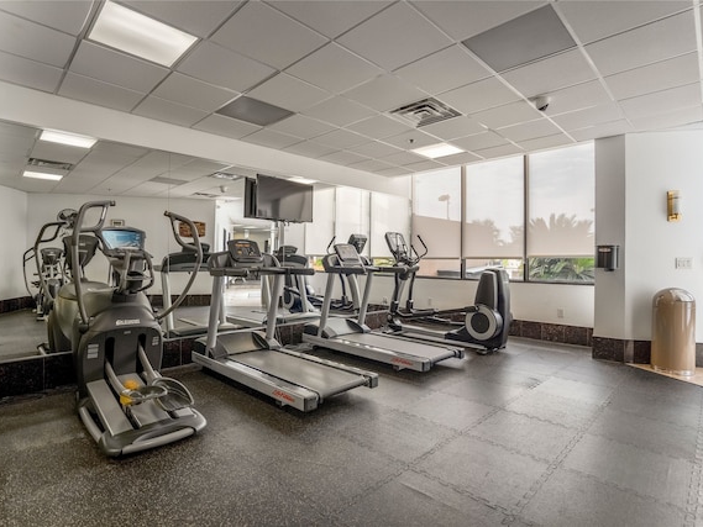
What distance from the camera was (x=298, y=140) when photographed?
566 centimetres

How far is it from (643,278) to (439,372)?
3.05 meters

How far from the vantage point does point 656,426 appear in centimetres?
301

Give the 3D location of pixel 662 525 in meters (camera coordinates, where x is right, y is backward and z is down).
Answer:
(1.57, -1.89, 1.32)

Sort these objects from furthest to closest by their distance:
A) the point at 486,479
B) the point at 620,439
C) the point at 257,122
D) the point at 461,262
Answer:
the point at 461,262, the point at 257,122, the point at 620,439, the point at 486,479

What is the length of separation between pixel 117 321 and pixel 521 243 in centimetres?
595

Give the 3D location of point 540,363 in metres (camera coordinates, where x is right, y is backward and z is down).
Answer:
(2.42, -4.84, 1.28)

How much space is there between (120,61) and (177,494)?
350 centimetres

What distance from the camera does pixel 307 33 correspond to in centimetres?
304

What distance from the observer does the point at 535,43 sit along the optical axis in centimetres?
312

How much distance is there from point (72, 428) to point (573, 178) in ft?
22.6

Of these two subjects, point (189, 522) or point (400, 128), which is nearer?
point (189, 522)

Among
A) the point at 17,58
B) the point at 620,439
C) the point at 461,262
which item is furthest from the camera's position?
the point at 461,262

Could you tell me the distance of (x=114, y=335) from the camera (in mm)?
3064

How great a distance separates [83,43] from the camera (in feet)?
10.4

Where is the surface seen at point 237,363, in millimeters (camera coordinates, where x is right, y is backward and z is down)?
(-1188, -4039, 1049)

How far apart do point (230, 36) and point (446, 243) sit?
5.60 meters

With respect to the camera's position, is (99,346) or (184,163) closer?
(99,346)

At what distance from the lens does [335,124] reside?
5.01 meters

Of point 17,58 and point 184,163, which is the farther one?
point 184,163

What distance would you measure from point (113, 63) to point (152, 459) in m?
3.32

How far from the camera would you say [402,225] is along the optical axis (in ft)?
27.3

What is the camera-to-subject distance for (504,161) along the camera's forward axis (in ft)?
22.4
